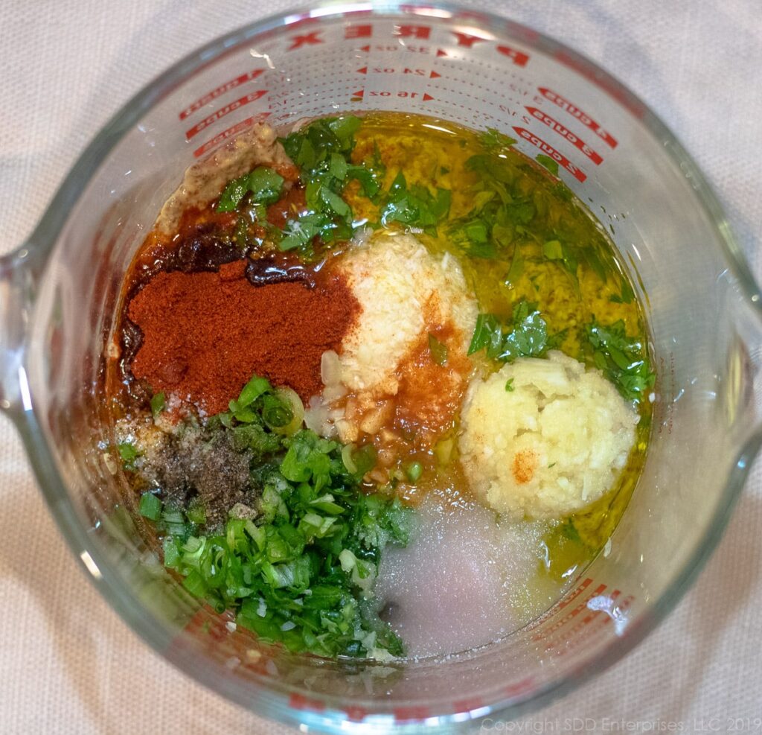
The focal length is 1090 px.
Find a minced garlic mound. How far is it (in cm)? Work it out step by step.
Position in the image: (543, 437)
Edges: (461, 459), (635, 412)
Apparent size = √((635 − 461)² + (459 − 412)²) = 180 px
Physical size ≈ 3.8 cm
Distance from the camera = focal length × physical size ÷ apparent size = 1090 × 3.8 ÷ 180 = 23.0 cm
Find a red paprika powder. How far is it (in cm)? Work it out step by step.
Position in the image: (237, 333)
Edges: (141, 345), (353, 322)
Apparent size = √((353 − 141)² + (345 − 322)²) = 213 px
Physical size ≈ 4.5 cm
Distance from the camera = focal length × physical size ÷ apparent size = 1090 × 4.5 ÷ 213 = 23.0 cm
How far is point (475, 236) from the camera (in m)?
0.242
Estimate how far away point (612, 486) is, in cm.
24.0
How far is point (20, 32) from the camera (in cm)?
24.5
